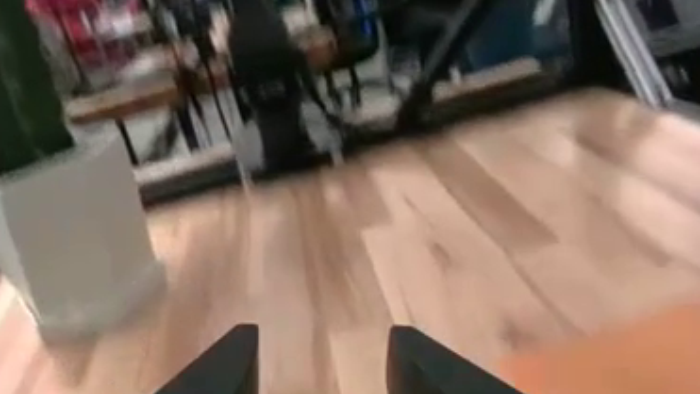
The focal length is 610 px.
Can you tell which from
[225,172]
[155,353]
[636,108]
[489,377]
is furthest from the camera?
[225,172]

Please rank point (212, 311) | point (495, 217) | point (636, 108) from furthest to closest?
point (636, 108), point (495, 217), point (212, 311)

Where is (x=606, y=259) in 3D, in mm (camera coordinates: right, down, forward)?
(166, 42, 419)

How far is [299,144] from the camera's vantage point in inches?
28.79

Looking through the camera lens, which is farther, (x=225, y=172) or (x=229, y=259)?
(x=225, y=172)

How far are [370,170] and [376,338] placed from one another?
308 mm

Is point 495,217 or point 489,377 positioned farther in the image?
point 495,217

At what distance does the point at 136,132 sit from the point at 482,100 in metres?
1.555

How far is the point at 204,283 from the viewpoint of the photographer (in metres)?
0.513

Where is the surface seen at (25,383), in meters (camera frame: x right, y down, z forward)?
(-0.246, 0.141, 0.426)

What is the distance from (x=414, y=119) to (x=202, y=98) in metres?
1.165

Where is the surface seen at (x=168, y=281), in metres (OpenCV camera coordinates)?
(-0.164, 0.076, 0.532)

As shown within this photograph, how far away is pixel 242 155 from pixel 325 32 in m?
1.213

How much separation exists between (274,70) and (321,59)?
104.4 cm

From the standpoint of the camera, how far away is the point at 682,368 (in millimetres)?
261

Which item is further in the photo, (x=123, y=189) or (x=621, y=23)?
(x=621, y=23)

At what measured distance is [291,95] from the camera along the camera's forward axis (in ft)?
2.331

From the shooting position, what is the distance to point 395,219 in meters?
0.550

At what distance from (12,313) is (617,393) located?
1.687 ft

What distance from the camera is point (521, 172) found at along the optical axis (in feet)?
1.901

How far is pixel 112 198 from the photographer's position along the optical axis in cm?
46.3

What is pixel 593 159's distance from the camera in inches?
22.45

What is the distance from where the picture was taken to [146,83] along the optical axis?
1863 mm
